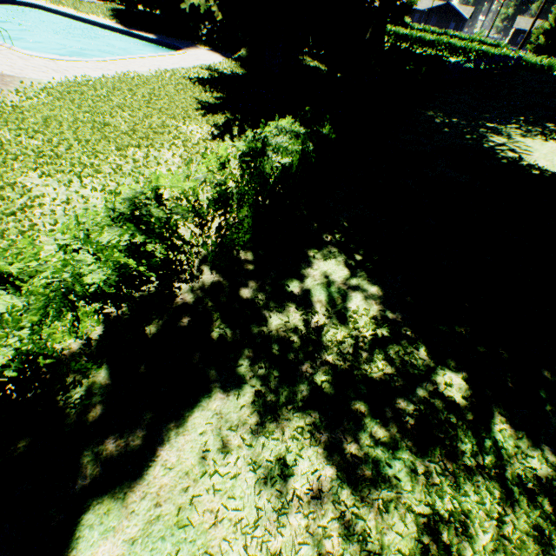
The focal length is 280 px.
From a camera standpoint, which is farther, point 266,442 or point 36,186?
point 36,186

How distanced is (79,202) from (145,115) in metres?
5.97

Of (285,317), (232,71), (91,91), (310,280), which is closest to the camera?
(285,317)

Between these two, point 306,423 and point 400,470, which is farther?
point 306,423

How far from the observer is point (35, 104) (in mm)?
9492

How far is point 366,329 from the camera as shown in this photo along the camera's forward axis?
471cm

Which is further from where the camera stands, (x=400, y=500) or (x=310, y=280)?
(x=310, y=280)

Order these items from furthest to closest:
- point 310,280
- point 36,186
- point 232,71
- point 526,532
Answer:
point 232,71, point 36,186, point 310,280, point 526,532

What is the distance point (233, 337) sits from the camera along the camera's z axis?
14.4ft

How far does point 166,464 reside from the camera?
10.2 feet

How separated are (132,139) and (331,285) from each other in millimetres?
7833

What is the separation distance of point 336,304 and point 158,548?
3.90 metres

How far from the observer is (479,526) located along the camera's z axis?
278 cm

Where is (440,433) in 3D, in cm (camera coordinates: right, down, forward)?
(200, 190, 341)

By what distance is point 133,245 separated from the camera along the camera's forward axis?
331 centimetres

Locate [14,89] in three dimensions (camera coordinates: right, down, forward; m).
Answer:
(-9.77, -6.97, 10.30)

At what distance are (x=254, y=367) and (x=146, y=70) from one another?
17.2m

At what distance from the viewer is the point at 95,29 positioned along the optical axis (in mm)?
22625

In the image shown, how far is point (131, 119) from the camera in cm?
979

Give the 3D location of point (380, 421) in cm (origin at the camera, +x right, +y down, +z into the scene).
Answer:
(129, 182, 352)

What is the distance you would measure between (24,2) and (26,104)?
87.8ft

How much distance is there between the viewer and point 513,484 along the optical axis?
3051mm

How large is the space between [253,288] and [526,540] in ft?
14.7
